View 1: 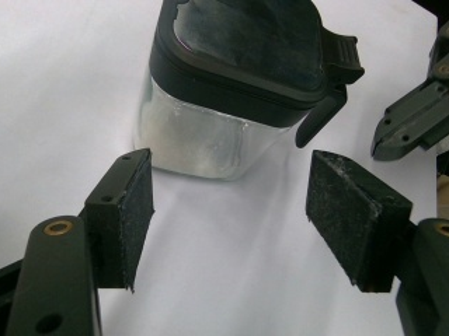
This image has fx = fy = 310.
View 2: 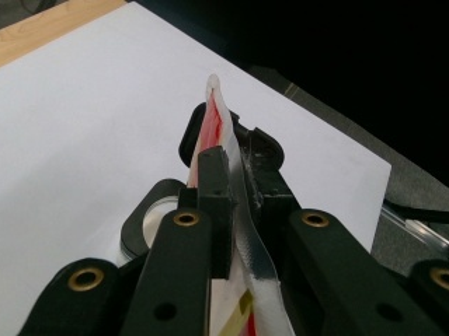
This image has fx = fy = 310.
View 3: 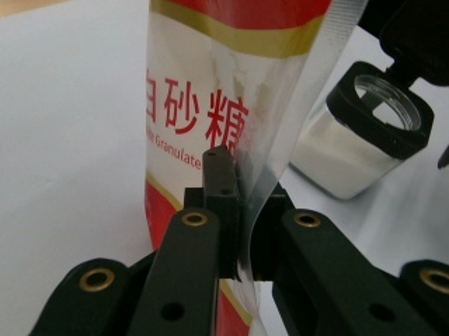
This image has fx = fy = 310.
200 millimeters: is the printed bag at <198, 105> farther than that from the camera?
no
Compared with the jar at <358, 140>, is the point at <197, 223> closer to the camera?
yes
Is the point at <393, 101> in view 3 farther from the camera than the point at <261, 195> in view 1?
yes
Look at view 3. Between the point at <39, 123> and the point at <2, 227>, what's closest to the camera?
the point at <2, 227>
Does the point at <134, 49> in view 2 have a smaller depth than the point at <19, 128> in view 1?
no
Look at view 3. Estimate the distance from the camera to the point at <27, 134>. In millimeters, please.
204 millimeters
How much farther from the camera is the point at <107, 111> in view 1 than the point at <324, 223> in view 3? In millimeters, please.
109 millimeters
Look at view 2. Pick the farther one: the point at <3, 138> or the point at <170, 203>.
the point at <3, 138>
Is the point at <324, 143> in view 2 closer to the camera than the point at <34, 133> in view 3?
no
